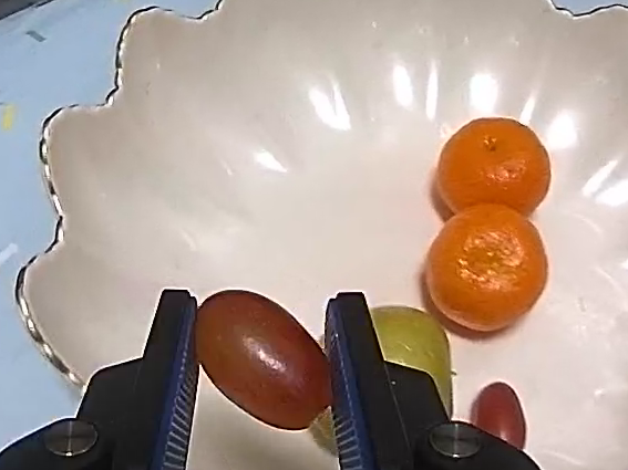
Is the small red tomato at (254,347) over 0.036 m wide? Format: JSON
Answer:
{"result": false}
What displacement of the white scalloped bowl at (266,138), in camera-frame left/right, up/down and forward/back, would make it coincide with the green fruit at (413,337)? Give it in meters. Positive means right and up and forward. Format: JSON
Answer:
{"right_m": 0.041, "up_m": -0.057, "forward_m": -0.100}
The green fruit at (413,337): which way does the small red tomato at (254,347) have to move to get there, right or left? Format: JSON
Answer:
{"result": "right"}
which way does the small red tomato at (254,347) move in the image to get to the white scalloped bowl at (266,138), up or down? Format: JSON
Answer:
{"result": "up"}
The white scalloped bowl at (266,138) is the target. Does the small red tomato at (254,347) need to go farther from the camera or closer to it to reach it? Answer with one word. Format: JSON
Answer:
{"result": "farther"}
